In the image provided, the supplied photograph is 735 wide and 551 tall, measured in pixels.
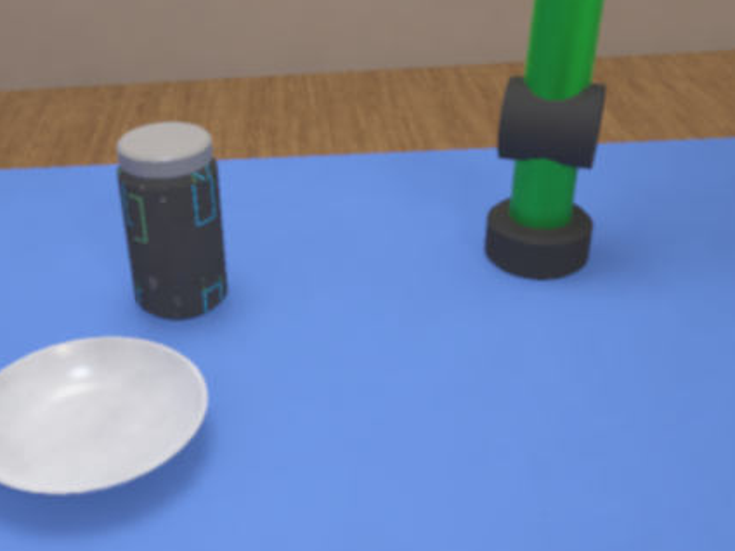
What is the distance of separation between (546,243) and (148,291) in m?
0.275

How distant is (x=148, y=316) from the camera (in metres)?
0.633

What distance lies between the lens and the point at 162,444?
20.16 inches

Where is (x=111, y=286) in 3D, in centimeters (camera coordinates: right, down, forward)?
(-18.6, 0.9, 66.5)

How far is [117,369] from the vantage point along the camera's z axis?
1.843 ft

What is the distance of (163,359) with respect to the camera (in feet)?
1.827

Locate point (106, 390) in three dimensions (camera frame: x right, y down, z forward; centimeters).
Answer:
(-15.9, 7.0, 55.4)

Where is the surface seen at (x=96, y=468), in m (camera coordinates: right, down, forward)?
(-0.148, 0.106, 0.497)

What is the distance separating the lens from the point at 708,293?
2.182ft

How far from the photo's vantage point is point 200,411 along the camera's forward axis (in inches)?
20.03

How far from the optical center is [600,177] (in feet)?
2.702

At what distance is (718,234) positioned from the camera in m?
0.737

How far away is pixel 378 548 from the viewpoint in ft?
1.509
